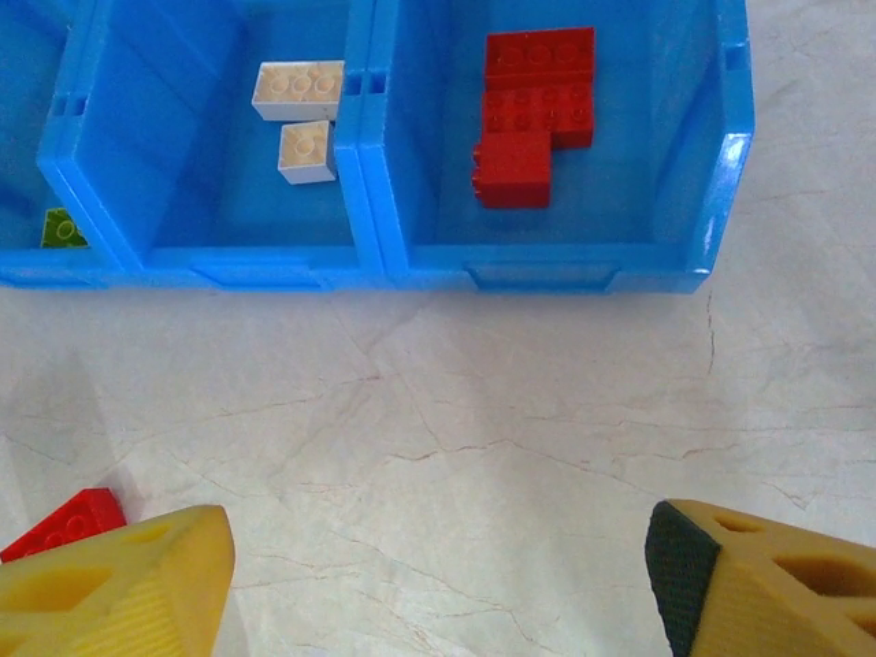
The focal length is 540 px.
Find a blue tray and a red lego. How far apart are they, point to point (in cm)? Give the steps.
Blue tray: at (132, 89), depth ≈ 28.8 cm
Red lego: at (512, 171), depth ≈ 29.2 cm
Difference in the image plane ≈ 21.0 cm
Depth difference = 29.2 - 28.8 = 0.4 cm
Distance = √(difference in the image plane² + depth difference²) = √(21.0² + 0.4²) = 21.0 cm
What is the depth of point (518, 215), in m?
0.320
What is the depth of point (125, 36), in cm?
28.3
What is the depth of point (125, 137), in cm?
28.3
